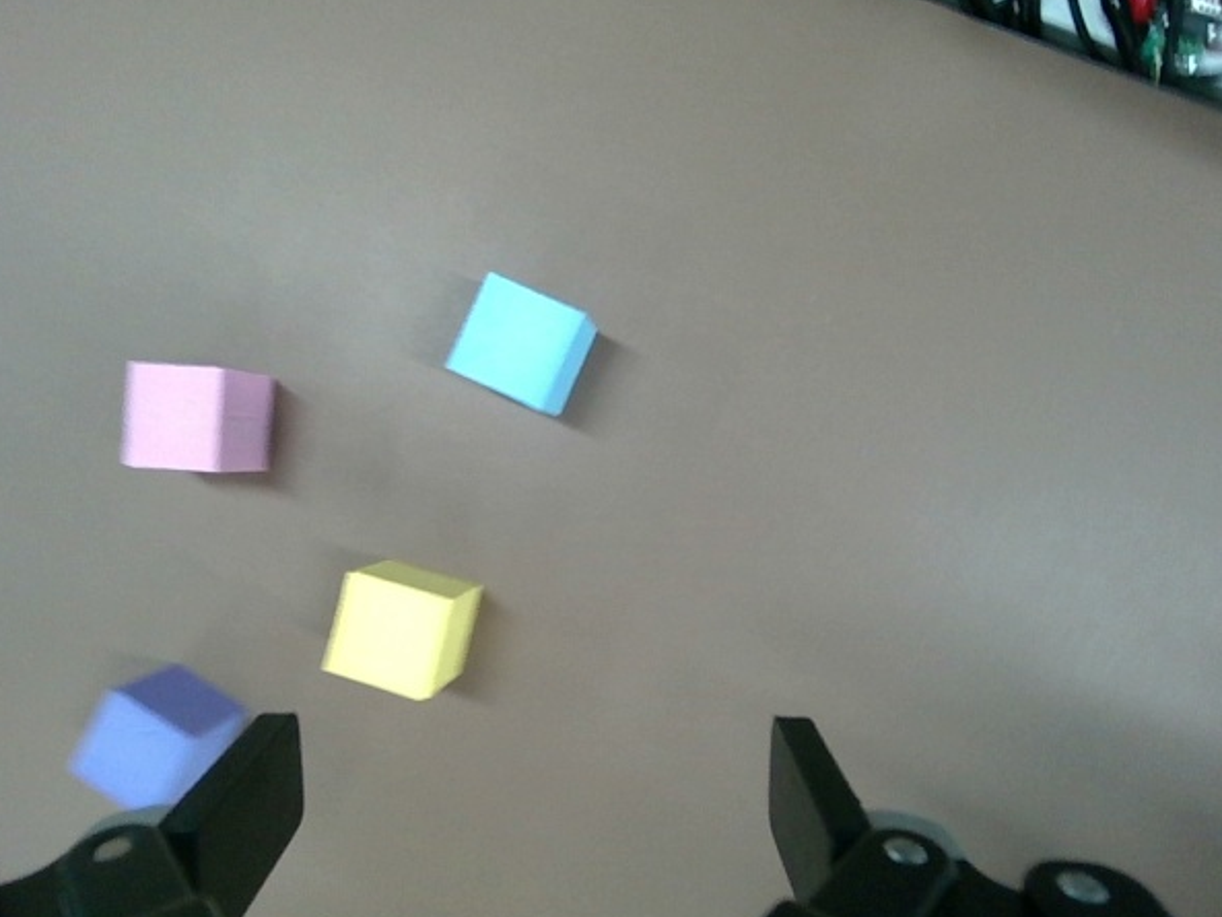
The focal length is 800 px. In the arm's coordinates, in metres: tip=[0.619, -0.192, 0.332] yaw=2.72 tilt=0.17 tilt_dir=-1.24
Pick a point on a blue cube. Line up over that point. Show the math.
Blue cube: at (522, 347)
Where the gripper would land: (633, 578)
Error right in the image ≈ -0.056 m
Error up in the image ≈ 0.136 m
Image right, in the arm's axes = (cos(yaw), sin(yaw)) = (cos(2.72), sin(2.72)) = (-0.912, 0.409)
Image up, in the arm's axes = (-sin(yaw), cos(yaw)) = (-0.409, -0.912)
Move = error right × image right + error up × image up = -0.056 × (-0.912, 0.409) + 0.136 × (-0.409, -0.912) = (-0.005, -0.147) m
Target = tip + move = (0.619, -0.192) + (-0.005, -0.147) = (0.614, -0.339) m
Distance to move = √((-0.005)² + (-0.147)²) = 0.147 m
Lined up already (within 0.02 m)? 0.147 ≥ 0.02, so no
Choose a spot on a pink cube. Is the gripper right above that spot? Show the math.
Pink cube: at (196, 419)
Where the gripper would land: (633, 578)
Error right in the image ≈ -0.255 m
Error up in the image ≈ 0.102 m
Image right, in the arm's axes = (cos(yaw), sin(yaw)) = (cos(2.72), sin(2.72)) = (-0.912, 0.409)
Image up, in the arm's axes = (-sin(yaw), cos(yaw)) = (-0.409, -0.912)
Move = error right × image right + error up × image up = -0.255 × (-0.912, 0.409) + 0.102 × (-0.409, -0.912) = (0.191, -0.197) m
Target = tip + move = (0.619, -0.192) + (0.191, -0.197) = (0.810, -0.389) m
Distance to move = √(0.191² + (-0.197)²) = 0.274 m
Lined up (within 0.02 m)? 0.274 ≥ 0.02, so no
